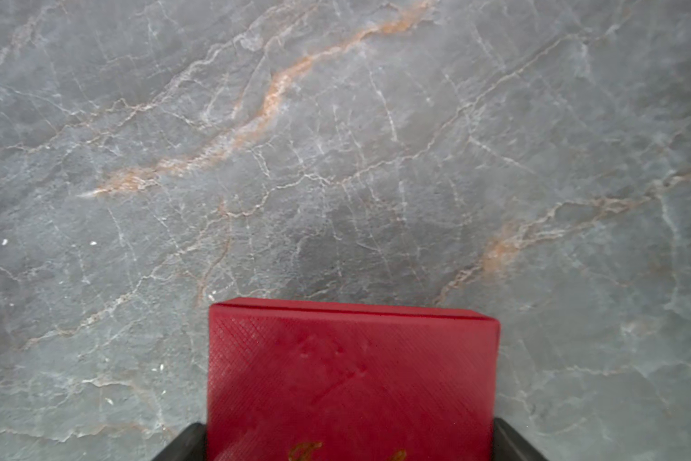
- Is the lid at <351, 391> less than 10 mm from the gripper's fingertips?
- no
